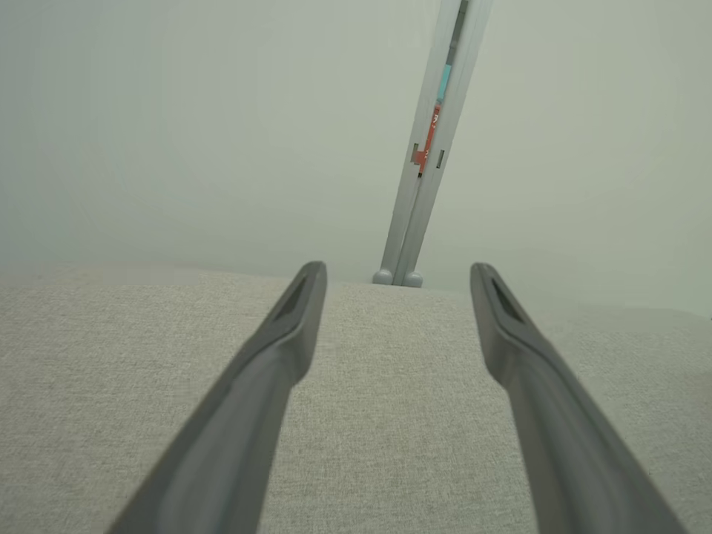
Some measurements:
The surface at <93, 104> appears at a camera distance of 57 centimetres.
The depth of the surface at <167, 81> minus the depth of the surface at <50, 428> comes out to 35 centimetres.
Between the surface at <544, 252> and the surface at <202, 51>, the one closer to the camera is the surface at <202, 51>.
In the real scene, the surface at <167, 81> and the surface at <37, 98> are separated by 20 centimetres, point to point.
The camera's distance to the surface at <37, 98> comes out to 56 centimetres.
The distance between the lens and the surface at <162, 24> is 53 centimetres.
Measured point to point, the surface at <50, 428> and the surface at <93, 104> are 54 centimetres apart.
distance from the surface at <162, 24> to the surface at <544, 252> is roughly 80 centimetres
